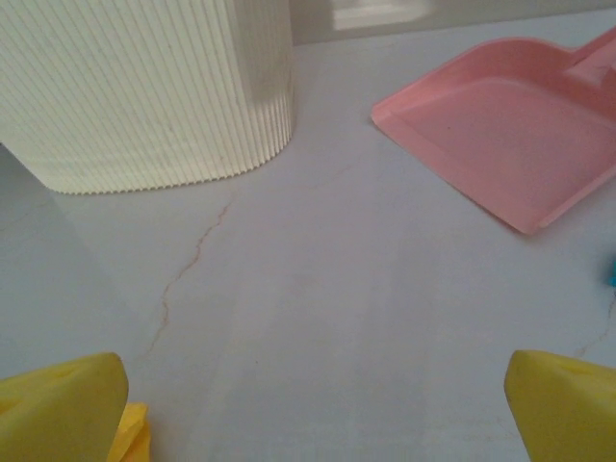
Relative to the camera, the spot at (13, 117) sits at a depth of 20.8cm.
Measured point to point, the spot at (127, 314) and the spot at (546, 64) are 30.8cm apart.
In the real scene, the spot at (13, 117) and the spot at (496, 252) are separated by 26.9cm, point to point.
